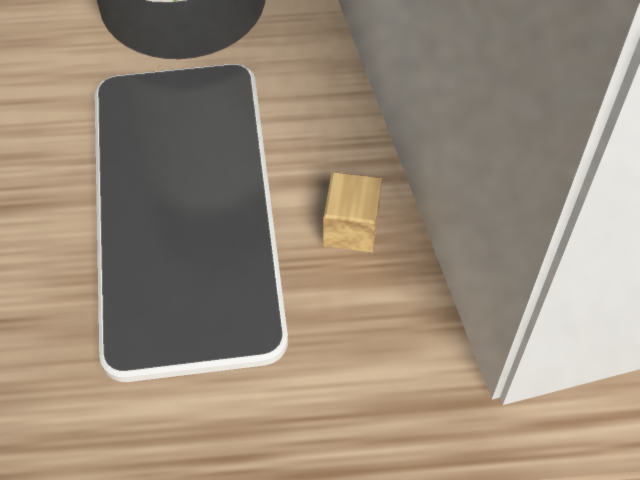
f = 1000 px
camera-to-phone at <184, 226> distance ... 442 mm
measured depth of the block at <352, 211> ... 425 mm
nearest to cam (the spot at <566, 241>|the spot at <91, 101>) ... The spot at <566, 241>
depth at the spot at <193, 168> ... 459 mm
measured depth of the spot at <228, 326> ... 417 mm
the spot at <178, 356> depth ... 410 mm
the block at <352, 211> / the spot at <91, 101> distance ... 152 mm
the spot at <627, 320> camera distance ... 365 mm
